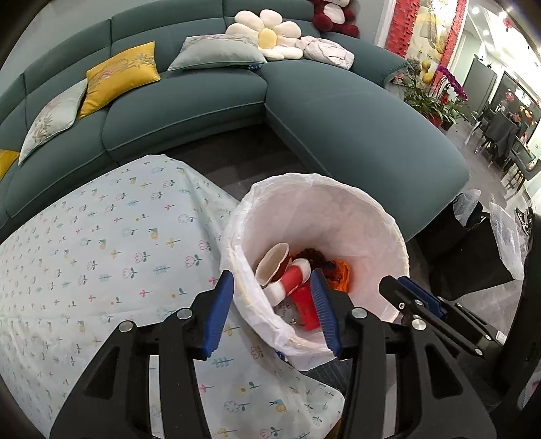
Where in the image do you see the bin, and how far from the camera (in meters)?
[388,220], 0.279 meters

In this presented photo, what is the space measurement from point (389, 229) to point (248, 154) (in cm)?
87.1

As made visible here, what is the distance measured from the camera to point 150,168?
33.6cm

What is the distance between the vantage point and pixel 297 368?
239 mm

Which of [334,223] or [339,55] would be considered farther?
[339,55]

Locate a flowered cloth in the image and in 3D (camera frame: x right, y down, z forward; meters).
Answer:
(101, 254), at (-0.257, 0.052, 0.234)

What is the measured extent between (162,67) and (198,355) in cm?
126.1

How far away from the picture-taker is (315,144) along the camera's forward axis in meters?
0.584

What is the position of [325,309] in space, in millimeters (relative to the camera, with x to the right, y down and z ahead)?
(27, 44, 94)

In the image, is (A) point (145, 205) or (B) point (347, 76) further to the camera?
(B) point (347, 76)

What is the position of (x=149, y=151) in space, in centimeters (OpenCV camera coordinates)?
(-48.3, -27.2, 69.6)

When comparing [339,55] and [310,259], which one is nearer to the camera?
[310,259]

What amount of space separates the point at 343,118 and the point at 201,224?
522 mm

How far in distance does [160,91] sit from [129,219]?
25.42 inches

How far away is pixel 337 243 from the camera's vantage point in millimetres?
392

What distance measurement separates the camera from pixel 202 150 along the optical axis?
1004 millimetres

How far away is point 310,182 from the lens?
0.993 feet

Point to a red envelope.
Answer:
[306, 303]

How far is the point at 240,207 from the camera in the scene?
25.3 centimetres

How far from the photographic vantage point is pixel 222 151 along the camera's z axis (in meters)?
1.014
